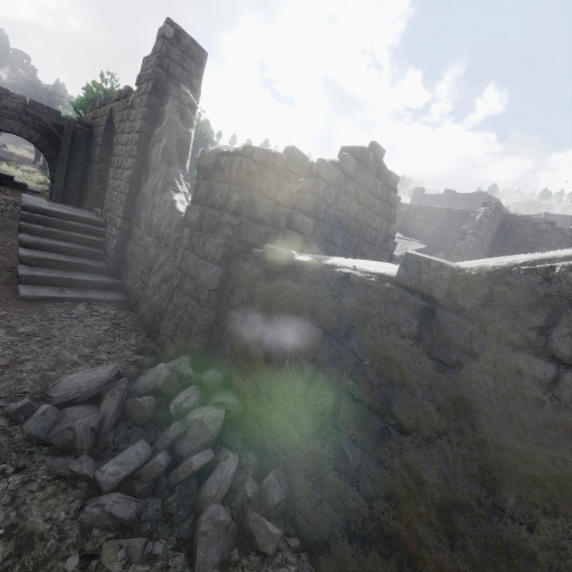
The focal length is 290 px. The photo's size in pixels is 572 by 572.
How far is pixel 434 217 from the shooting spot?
70.4ft

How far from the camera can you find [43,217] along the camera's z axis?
920 cm

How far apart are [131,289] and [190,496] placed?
6.16 meters

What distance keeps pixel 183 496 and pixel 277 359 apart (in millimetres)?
1935

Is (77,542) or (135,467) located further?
(135,467)

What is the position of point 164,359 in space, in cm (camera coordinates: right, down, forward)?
(-243, 147, 571)

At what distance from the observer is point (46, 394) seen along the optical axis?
429 centimetres

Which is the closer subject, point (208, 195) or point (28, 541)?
point (28, 541)

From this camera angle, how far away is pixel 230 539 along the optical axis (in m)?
3.17

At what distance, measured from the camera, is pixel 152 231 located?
761 centimetres

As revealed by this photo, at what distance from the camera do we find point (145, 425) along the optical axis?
13.2ft

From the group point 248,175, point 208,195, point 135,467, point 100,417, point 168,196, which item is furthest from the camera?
point 168,196

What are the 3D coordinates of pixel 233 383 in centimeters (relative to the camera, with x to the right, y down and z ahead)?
(-83, 155, 452)

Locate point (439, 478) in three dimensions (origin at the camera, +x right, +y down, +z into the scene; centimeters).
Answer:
(136, 171, 254)

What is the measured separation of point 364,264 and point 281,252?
120 cm

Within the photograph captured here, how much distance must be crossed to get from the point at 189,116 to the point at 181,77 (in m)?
1.56

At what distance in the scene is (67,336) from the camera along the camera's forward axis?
590 centimetres

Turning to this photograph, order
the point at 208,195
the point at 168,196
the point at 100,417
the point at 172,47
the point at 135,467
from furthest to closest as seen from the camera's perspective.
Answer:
the point at 172,47, the point at 168,196, the point at 208,195, the point at 100,417, the point at 135,467

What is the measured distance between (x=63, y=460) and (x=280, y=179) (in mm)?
4996

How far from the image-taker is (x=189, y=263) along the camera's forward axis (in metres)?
5.28

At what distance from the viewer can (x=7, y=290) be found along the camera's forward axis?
676 centimetres

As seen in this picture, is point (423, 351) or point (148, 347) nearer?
point (423, 351)

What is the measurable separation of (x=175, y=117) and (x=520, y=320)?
8.58m
